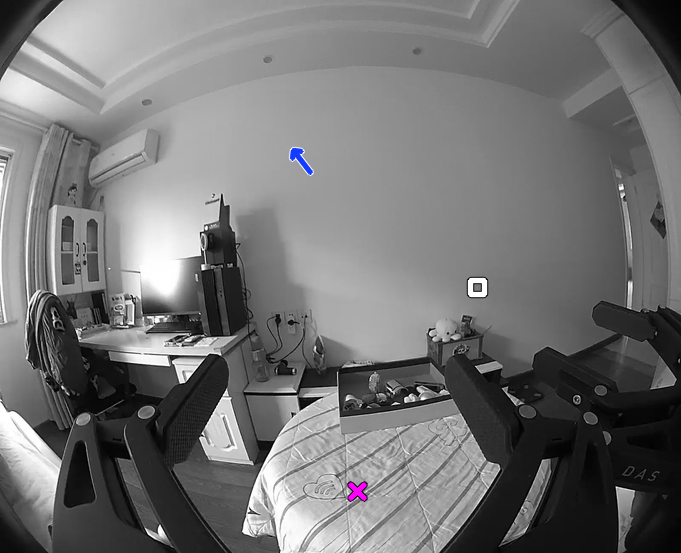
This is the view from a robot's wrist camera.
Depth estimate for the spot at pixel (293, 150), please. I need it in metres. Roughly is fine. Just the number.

1.6

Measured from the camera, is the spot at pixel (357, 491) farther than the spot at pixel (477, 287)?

No

